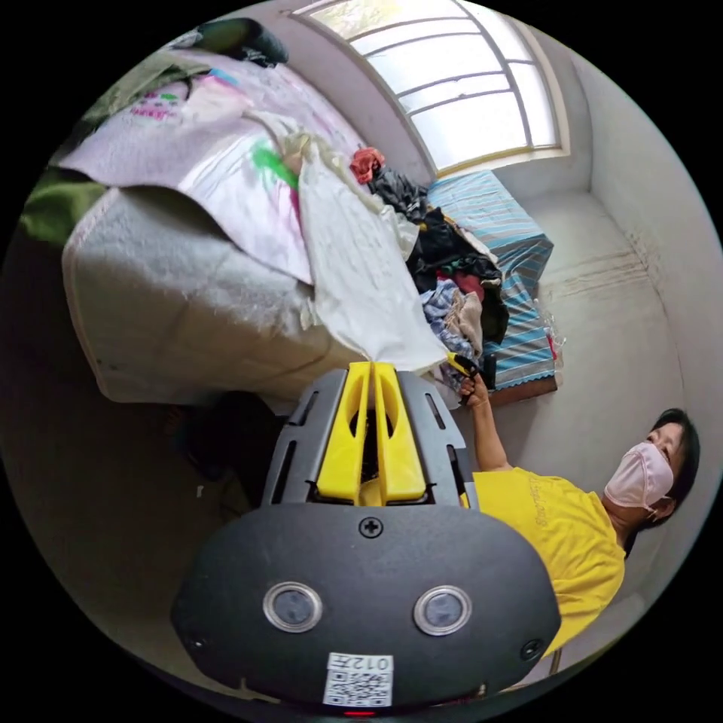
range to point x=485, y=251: 1221 mm
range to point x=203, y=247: 155 mm
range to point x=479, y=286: 1191 mm
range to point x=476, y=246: 1221 mm
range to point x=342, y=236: 424 mm
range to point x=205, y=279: 162 mm
